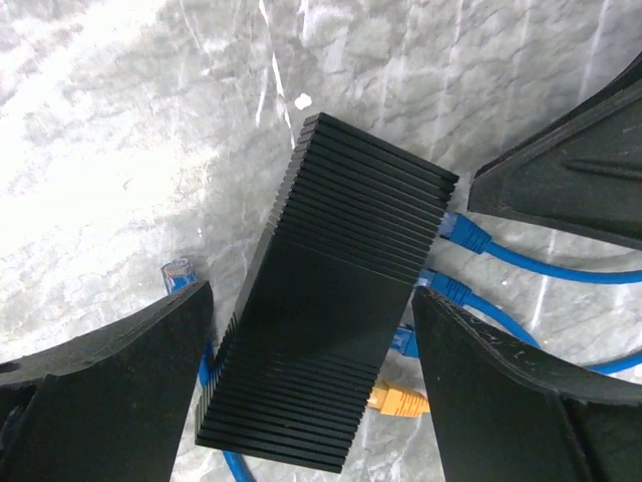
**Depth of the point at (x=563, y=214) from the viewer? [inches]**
6.3

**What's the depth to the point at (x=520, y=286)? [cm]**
22.4

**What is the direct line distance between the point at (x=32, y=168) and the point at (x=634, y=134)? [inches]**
8.9

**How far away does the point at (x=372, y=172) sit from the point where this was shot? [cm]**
17.1

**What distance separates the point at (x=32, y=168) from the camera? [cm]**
17.6

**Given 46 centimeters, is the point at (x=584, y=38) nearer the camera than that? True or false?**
true

